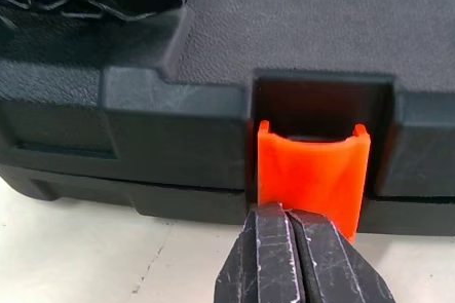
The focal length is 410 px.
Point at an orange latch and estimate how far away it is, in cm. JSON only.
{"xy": [312, 177], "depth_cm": 9.6}
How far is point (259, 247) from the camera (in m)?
0.075
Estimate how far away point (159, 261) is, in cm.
13.9
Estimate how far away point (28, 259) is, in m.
0.140
